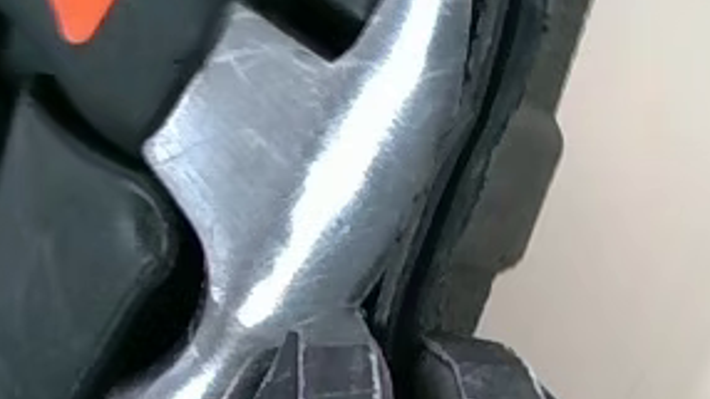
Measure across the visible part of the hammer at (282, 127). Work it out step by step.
Real size ≈ 2.3 cm
Edge pixels: (197, 74), (416, 210)
Size in the image = √((416 - 197)² + (210 - 74)²) = 258 px
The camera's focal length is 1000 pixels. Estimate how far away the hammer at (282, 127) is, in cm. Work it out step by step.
Distance = focal length × real size / size in the image = 1000 × 2.3 / 258 = 8.9 cm
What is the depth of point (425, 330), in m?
0.089
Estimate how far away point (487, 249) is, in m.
0.091
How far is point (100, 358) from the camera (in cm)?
9.8
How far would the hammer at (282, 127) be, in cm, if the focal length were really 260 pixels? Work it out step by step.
Distance = focal length × real size / size in the image = 260 × 2.3 / 258 = 2.3 cm
